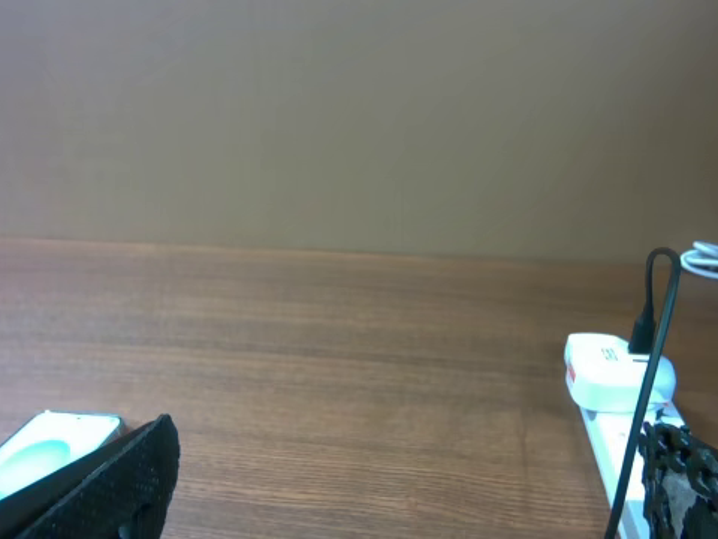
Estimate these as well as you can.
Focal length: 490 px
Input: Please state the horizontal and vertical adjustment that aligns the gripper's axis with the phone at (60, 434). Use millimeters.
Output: Left by 244 millimeters, down by 171 millimeters.
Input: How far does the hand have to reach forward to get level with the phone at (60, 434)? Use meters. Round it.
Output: 0.18 meters.
